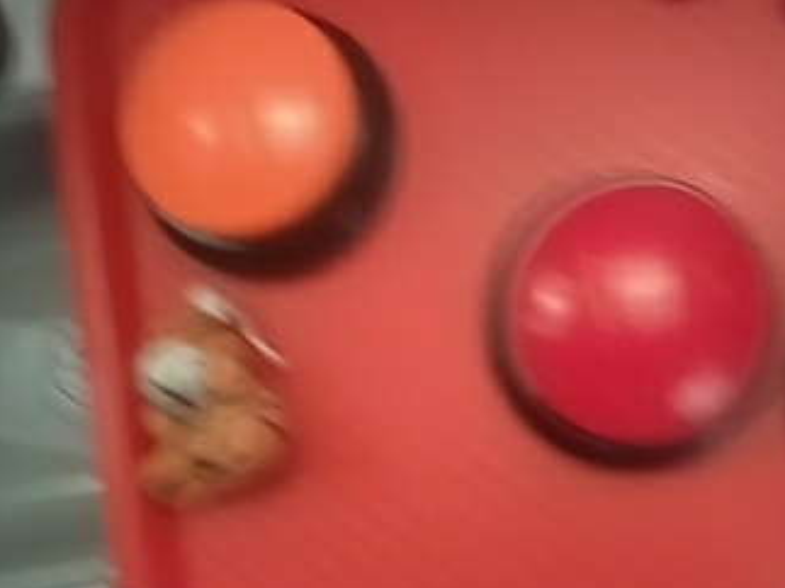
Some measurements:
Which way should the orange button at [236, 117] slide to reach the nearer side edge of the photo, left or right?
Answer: left
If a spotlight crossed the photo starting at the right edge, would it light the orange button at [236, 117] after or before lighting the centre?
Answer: after
